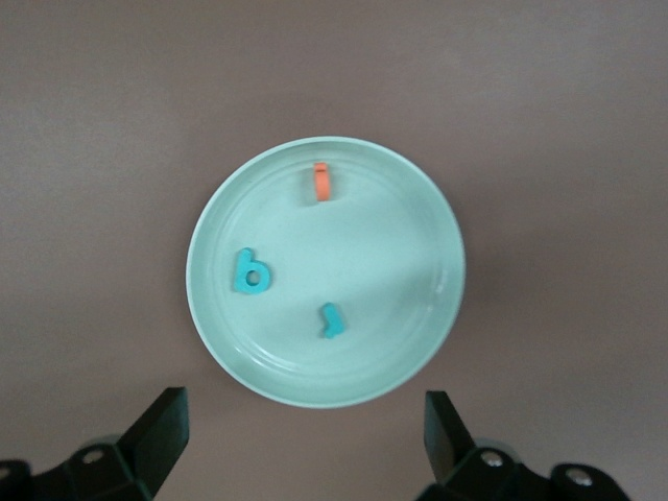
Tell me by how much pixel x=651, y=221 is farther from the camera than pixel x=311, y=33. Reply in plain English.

The depth offset of pixel x=651, y=221 relative to pixel x=311, y=33 is 6.4 centimetres.

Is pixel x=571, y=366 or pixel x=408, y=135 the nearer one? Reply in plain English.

Comparing pixel x=571, y=366 and pixel x=408, y=135, the smaller distance from the camera belongs to pixel x=408, y=135.

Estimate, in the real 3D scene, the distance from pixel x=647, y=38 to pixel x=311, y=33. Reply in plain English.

The estimated distance from pixel x=311, y=33 to pixel x=647, y=38 is 25.9 centimetres.

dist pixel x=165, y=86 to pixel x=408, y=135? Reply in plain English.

Taking depth into account, pixel x=165, y=86 and pixel x=408, y=135 are 17.3 centimetres apart.

